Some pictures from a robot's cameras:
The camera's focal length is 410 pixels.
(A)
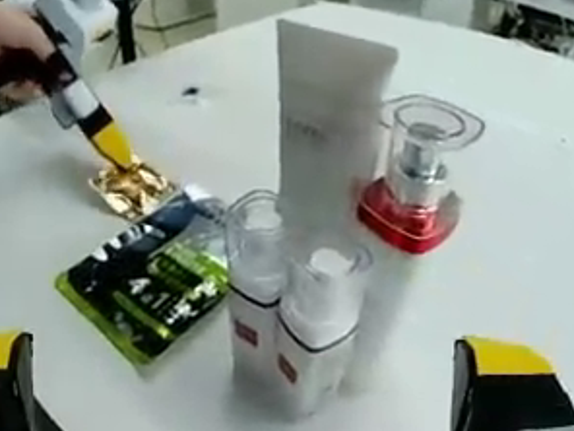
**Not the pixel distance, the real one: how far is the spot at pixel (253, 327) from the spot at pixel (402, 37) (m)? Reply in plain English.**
From the spot at pixel (253, 327) to the spot at pixel (402, 37) it is 0.839m.

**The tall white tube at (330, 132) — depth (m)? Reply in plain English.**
The estimated depth of the tall white tube at (330, 132) from the camera is 0.171m.

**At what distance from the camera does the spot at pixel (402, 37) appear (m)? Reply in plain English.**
Relative to the camera, the spot at pixel (402, 37) sits at a depth of 0.844m.

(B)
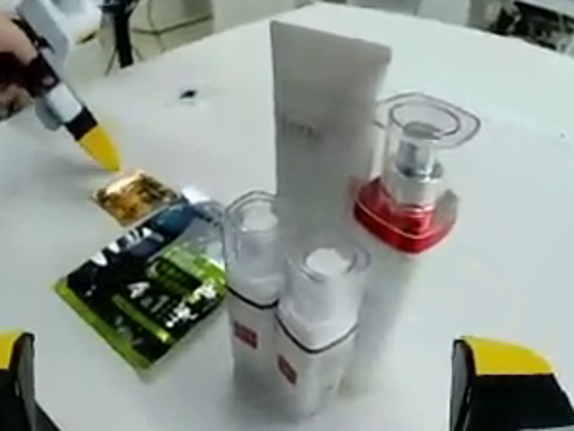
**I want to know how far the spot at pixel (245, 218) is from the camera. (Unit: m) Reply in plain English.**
The depth of the spot at pixel (245, 218) is 0.169m.

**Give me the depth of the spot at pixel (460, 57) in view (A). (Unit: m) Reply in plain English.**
The depth at the spot at pixel (460, 57) in view (A) is 0.761m.

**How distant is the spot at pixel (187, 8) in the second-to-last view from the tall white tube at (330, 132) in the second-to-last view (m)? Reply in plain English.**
The straight-line distance between the tall white tube at (330, 132) in the second-to-last view and the spot at pixel (187, 8) in the second-to-last view is 4.076m.

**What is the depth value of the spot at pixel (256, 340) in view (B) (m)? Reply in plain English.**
The spot at pixel (256, 340) in view (B) has a depth from the camera of 0.198m.

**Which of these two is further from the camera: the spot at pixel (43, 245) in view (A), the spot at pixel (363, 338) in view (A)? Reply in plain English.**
Comparing the spot at pixel (43, 245) in view (A) with the spot at pixel (363, 338) in view (A), the object at greater depth is the spot at pixel (43, 245) in view (A).

